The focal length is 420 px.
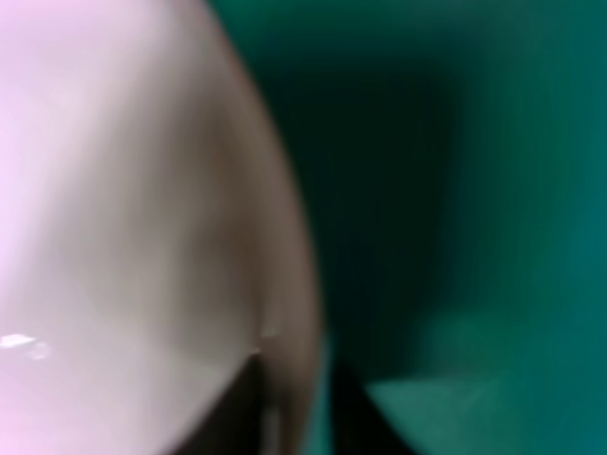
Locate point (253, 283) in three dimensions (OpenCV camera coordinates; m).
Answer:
(-0.011, 0.012, 0.093)

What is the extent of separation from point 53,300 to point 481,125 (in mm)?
110

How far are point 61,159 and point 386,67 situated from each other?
0.248 feet

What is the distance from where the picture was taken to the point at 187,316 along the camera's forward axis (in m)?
0.098

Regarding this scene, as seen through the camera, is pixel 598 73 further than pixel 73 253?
No

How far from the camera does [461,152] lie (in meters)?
0.080

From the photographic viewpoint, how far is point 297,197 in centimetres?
8.7

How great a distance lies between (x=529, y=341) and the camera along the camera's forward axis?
0.089 m

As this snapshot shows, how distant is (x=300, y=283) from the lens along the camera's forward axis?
9.2 centimetres

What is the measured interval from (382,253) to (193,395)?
62mm

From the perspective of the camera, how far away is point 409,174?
8.3 centimetres

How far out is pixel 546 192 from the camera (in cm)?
7.9

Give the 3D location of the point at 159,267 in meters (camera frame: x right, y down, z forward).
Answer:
(-0.034, 0.010, 0.097)

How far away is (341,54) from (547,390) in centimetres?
8.4

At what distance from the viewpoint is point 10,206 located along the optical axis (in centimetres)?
10.1

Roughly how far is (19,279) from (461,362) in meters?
0.111

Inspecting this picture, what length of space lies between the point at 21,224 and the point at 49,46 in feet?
0.145

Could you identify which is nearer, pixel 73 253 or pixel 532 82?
pixel 532 82

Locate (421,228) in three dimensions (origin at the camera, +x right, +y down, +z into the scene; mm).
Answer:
(24, 0, 85)

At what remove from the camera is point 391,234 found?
0.285 ft

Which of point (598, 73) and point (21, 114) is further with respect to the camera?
point (21, 114)
